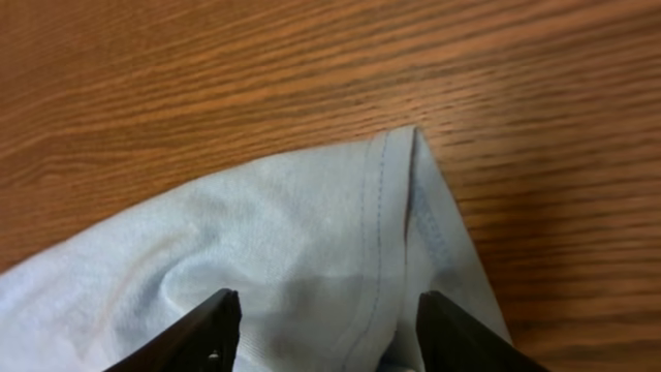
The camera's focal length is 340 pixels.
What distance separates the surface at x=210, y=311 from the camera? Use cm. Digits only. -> 7.6
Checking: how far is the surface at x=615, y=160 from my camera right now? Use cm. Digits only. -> 10.0
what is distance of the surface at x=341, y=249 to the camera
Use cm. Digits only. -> 11.8
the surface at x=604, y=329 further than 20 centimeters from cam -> nope
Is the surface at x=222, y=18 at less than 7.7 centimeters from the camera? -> nope
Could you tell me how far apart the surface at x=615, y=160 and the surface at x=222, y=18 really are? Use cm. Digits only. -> 15.6
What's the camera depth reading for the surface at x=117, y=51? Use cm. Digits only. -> 16.6
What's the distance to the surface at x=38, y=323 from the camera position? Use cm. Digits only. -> 17.0
